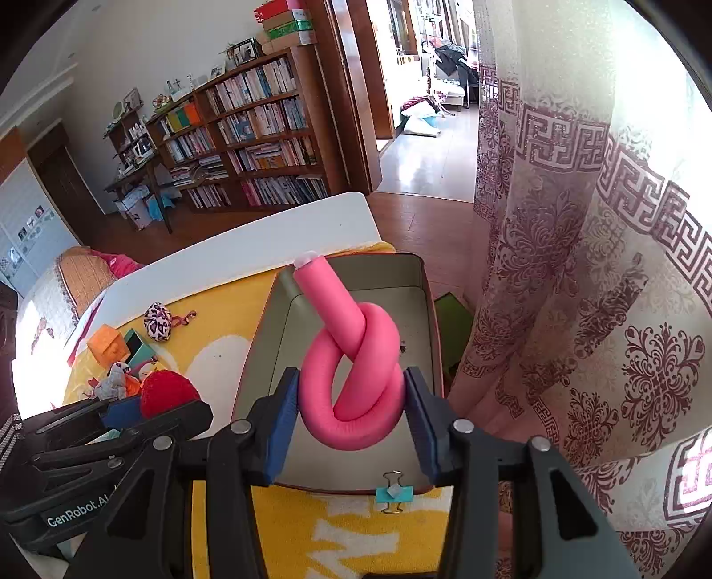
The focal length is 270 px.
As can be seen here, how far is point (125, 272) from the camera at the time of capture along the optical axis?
3.755ft

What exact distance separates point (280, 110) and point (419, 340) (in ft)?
5.196

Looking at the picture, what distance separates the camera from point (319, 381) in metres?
0.109

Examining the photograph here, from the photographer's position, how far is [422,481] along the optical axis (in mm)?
193

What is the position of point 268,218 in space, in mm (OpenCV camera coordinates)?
(-179, -186, 559)

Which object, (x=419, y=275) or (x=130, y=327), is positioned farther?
(x=130, y=327)

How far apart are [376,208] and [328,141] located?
0.534 m

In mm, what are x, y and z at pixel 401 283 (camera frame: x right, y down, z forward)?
(64, -26, 337)

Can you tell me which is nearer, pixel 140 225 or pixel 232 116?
pixel 232 116

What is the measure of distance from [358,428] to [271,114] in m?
1.731

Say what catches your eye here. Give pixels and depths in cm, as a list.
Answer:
- teal binder clip [394,492]: 14.8 cm
- red ball [166,392]: 12.5 cm
- knotted pink foam roller [351,382]: 10.4 cm
- curtain [578,267]: 18.0 cm

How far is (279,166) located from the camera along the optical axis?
1.606 metres

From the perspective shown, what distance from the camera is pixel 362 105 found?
1.345 meters

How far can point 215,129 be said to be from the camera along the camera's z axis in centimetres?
145.8

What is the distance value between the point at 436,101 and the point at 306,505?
366.3 cm

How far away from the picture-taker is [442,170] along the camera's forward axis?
1.903m

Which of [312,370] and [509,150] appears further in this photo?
[509,150]

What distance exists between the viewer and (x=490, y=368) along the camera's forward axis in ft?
1.364
